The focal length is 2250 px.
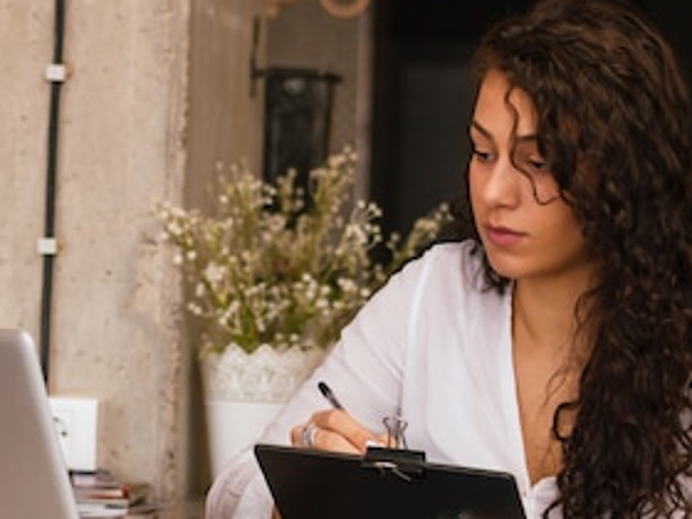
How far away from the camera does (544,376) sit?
8.83 ft

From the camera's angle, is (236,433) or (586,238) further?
(236,433)

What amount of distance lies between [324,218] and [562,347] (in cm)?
95

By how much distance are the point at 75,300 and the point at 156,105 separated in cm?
33

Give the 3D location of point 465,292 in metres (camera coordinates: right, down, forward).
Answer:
(0.15, 0.04, 2.76)

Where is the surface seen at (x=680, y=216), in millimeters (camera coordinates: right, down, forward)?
(387, -50, 2623)

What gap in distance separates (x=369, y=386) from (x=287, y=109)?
1.46 m

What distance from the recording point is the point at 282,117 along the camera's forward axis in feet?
13.7

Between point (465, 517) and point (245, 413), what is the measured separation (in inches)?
49.6

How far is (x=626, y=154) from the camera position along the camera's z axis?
2.57 meters

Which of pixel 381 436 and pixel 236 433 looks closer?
pixel 381 436

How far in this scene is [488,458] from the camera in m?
2.65

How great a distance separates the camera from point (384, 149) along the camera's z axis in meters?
9.18

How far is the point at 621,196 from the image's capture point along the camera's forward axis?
2.56 metres

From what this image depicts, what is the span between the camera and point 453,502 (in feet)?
7.30

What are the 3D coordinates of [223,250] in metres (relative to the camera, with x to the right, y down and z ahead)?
(-0.19, -0.01, 3.42)

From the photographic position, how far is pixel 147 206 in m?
3.51

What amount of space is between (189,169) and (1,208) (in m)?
0.30

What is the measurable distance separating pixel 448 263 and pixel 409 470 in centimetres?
64

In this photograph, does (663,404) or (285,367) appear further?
(285,367)

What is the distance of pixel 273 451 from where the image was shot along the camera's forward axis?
2350 millimetres
